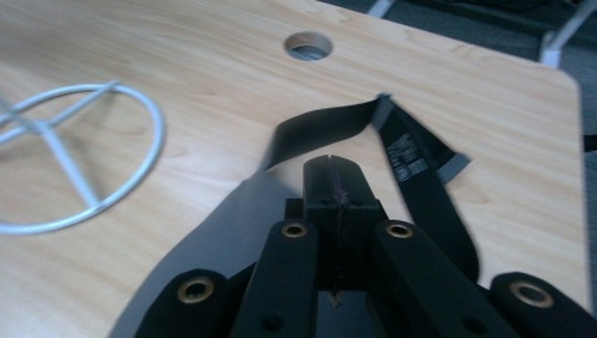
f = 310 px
Operator: please estimate depth for the spot at [213, 120]
[cm] Reply in plain English.
Robot: About 24.7 cm from the camera.
Operator: please estimate depth for the spot at [78, 293]
[cm] Reply in plain English.
Robot: About 17.2 cm from the camera.
Operator: please estimate depth for the spot at [582, 282]
[cm] Reply in plain English.
Robot: About 18.2 cm from the camera.
